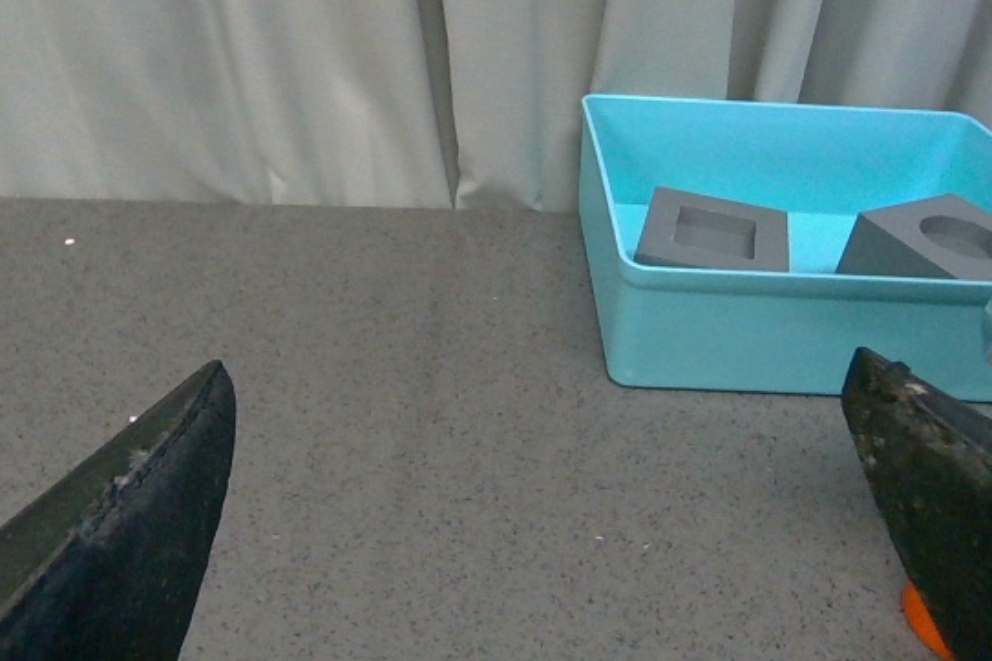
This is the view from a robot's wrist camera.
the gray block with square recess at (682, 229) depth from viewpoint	48.5 cm
